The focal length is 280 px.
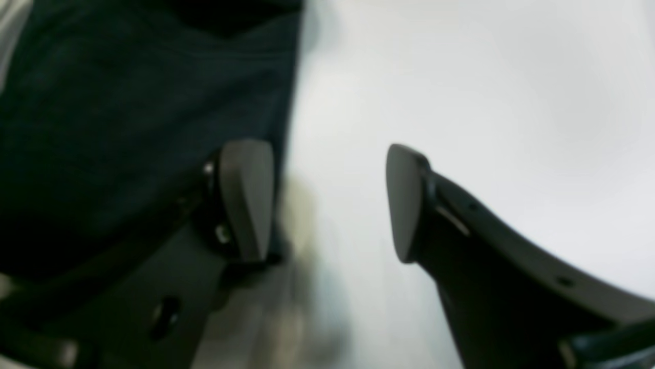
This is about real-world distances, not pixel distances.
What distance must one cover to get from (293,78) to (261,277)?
0.410 feet

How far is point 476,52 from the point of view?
0.600 feet

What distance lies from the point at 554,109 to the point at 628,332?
17.6 cm

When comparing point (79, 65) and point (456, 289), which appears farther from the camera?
point (79, 65)

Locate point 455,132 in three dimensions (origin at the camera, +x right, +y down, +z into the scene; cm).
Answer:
(7.7, -3.2, 17.1)

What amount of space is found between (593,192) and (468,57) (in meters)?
0.109

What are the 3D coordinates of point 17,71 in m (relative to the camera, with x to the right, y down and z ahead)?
(-0.201, -0.073, 0.177)

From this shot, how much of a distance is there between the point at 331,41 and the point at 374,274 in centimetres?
15.2

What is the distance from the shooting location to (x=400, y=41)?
0.614ft

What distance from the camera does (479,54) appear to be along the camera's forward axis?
18.2cm

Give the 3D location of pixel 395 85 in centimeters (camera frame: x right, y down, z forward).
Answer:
(4.3, -6.3, 18.0)

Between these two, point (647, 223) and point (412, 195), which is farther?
point (647, 223)

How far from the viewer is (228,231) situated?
3.39 inches

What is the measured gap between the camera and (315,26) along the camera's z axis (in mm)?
192

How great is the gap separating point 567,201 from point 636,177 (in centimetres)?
4.5

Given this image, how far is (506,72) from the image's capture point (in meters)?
0.179

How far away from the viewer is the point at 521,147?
0.167 m

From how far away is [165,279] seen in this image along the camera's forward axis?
6.4cm

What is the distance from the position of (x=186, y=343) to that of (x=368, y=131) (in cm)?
14.0

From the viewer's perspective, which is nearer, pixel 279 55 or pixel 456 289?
pixel 456 289

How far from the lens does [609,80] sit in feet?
0.572
